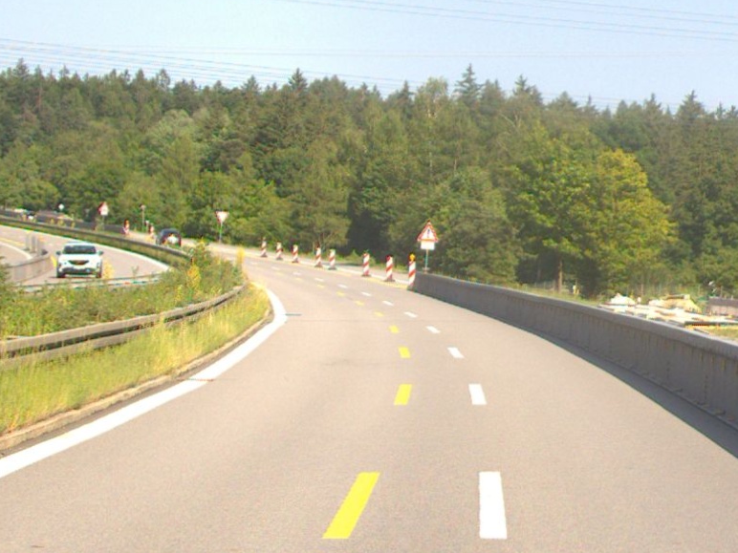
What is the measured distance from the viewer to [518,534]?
60.8ft

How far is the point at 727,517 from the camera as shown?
19713mm

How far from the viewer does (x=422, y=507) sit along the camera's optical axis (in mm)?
20257

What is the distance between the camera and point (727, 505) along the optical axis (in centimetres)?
2059

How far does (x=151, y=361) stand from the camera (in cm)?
3847

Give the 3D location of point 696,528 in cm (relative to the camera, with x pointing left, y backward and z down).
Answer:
(-190, -1897, 146)

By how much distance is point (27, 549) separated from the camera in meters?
17.4

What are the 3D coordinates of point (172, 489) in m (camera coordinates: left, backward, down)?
(1.32, -22.05, 1.42)

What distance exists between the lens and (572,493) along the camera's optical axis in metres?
21.8

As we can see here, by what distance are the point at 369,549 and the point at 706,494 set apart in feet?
15.3

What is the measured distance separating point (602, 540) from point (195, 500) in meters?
3.75

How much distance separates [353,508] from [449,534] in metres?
1.77

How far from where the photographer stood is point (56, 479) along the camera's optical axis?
23051 mm

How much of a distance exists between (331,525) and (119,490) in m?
3.17

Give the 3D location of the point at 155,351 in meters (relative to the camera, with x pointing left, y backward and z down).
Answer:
(2.76, -42.71, 0.97)

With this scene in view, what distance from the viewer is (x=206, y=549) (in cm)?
1745
